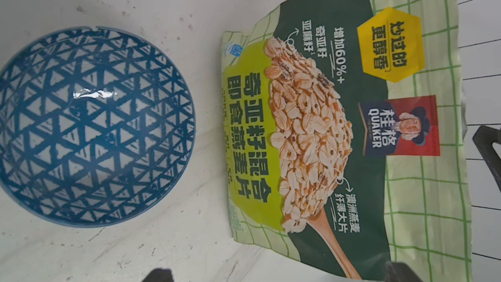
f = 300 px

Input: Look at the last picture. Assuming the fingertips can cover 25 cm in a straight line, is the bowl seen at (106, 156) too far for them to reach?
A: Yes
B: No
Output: B
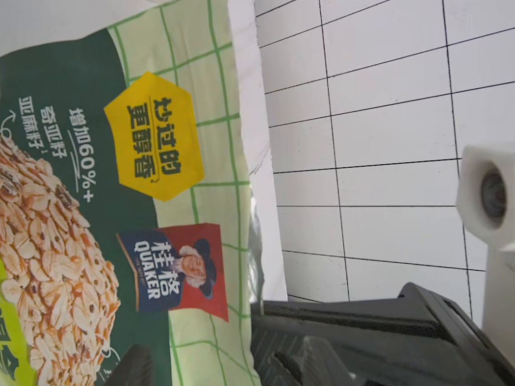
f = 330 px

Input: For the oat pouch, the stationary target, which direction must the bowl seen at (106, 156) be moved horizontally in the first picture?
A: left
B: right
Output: B
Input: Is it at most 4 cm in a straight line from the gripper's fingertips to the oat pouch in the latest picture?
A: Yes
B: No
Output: B
